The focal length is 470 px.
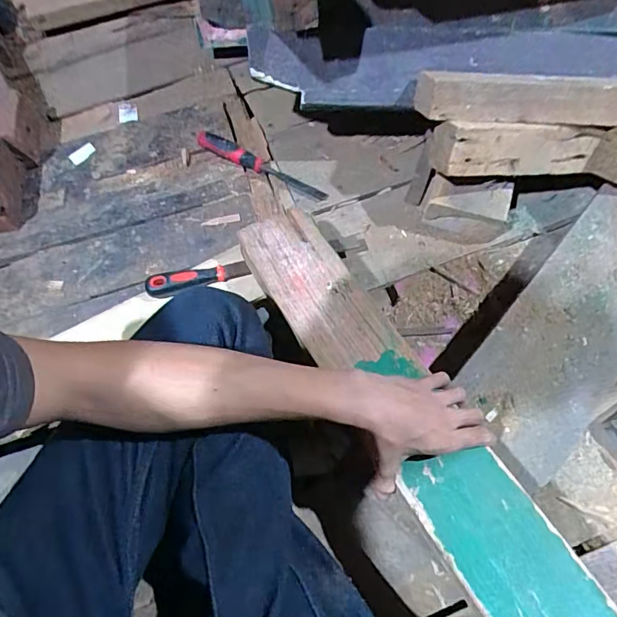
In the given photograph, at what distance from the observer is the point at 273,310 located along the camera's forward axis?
0.581m

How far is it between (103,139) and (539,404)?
83.3 cm

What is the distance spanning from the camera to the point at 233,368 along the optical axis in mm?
397

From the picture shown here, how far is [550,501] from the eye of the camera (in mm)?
579

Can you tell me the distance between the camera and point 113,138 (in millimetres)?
857

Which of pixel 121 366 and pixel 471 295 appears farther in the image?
pixel 471 295

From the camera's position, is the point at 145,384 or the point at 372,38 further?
the point at 372,38

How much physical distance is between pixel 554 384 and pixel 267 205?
1.667 ft

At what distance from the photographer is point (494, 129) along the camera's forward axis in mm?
587

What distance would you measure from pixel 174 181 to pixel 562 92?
601 millimetres

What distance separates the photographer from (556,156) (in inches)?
24.67

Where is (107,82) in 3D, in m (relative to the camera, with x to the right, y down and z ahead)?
(-0.403, -0.453, 0.940)

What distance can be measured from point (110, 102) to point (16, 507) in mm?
738

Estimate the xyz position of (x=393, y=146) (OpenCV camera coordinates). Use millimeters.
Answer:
(147, -282, 816)

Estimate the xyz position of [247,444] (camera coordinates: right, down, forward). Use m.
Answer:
(-0.059, 0.131, 0.452)

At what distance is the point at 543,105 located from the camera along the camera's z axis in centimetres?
59.1

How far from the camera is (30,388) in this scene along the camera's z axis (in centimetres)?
32.8

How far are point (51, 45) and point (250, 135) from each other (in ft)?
1.745

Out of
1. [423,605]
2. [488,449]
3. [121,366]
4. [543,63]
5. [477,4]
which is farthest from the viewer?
[543,63]

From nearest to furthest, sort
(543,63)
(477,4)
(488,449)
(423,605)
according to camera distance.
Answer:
(488,449)
(423,605)
(477,4)
(543,63)

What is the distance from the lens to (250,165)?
2.637 ft

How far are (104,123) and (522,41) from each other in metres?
0.721
